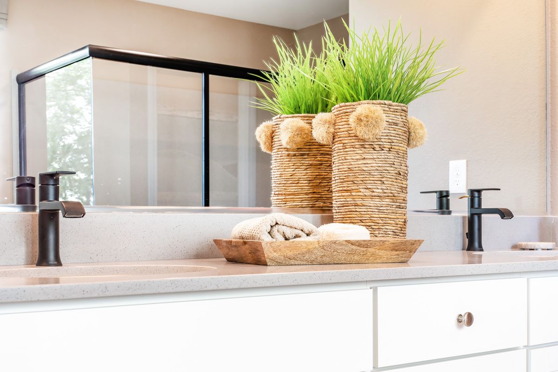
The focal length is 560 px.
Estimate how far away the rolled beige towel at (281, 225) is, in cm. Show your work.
Endpoints: (232, 230), (319, 230)
True size ≈ 18.5 cm
Size in the image = 319 - 232 = 87 px
Depth = focal length · true size / size in the image = 560 · 18.5 / 87 = 119.1 cm
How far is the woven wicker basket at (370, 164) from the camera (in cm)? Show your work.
Endpoints: (371, 100), (371, 237)
True size ≈ 35.0 cm
Size in the image = 237 - 100 = 137 px
Depth = focal length · true size / size in the image = 560 · 35.0 / 137 = 143.1 cm
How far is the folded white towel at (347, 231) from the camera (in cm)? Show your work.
Endpoints: (319, 231), (369, 231)
True size ≈ 11.4 cm
Size in the image = 369 - 319 = 50 px
Depth = focal length · true size / size in the image = 560 · 11.4 / 50 = 127.7 cm
